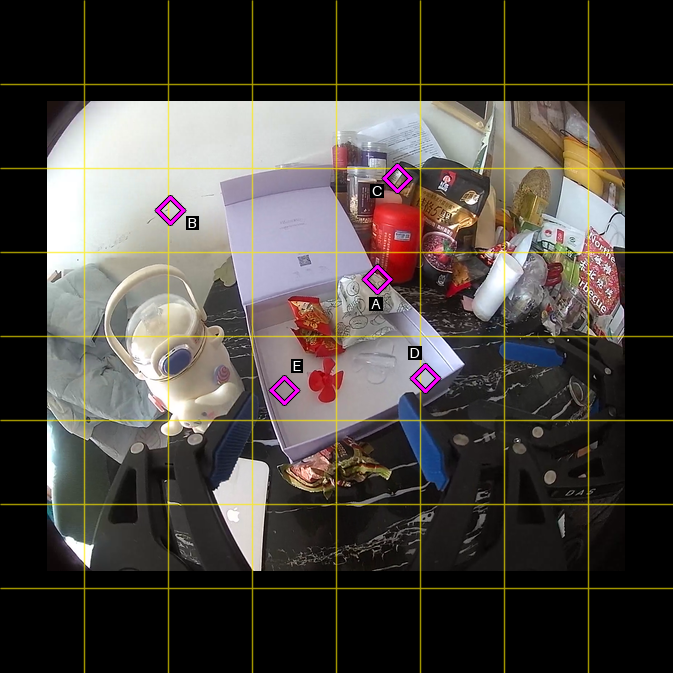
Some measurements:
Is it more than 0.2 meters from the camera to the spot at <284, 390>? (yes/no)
yes
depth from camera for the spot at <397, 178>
0.398 meters
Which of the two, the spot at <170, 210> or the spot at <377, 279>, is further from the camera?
the spot at <170, 210>
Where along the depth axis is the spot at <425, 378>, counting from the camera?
0.282 meters
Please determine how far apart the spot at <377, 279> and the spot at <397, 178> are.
0.295 meters
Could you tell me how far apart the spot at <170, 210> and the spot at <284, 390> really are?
0.577 meters
